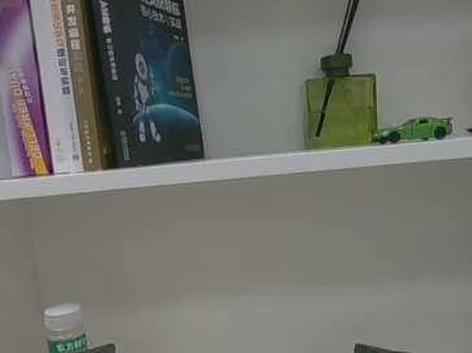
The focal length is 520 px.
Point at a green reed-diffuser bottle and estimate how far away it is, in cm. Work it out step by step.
Position in the image: (342, 99)
Edge pixels: (307, 100), (376, 100)
Size in the image = 376 - 307 = 69 px
Physical size ~ 8.8 cm
Distance from the camera = focal length * physical size / size in the image = 520 * 8.8 / 69 = 66.3 cm
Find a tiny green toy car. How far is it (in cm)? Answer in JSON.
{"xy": [429, 125], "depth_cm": 42.2}
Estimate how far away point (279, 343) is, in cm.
75.7
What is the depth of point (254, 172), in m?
0.426
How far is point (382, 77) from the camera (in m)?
0.693
